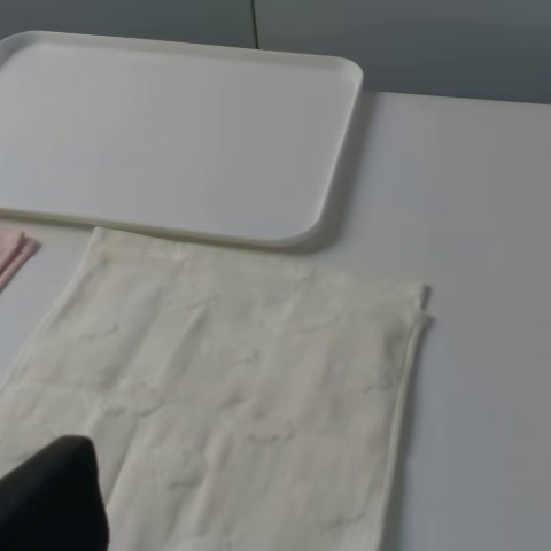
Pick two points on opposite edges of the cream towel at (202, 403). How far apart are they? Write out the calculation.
Real size ≈ 24.9 cm
Endpoints: (12, 366), (399, 443)
Apparent size = √((399 − 12)² + (443 − 366)²) = 395 px
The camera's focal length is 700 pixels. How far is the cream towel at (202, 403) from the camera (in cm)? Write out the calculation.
Distance from the camera = focal length × real size ÷ apparent size = 700 × 24.9 ÷ 395 = 44.1 cm
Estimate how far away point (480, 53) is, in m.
0.75
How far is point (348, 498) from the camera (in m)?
0.39
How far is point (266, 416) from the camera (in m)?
0.42
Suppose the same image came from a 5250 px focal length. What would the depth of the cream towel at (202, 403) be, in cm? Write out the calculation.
Distance from the camera = focal length × real size ÷ apparent size = 5250 × 24.9 ÷ 395 = 330.9 cm
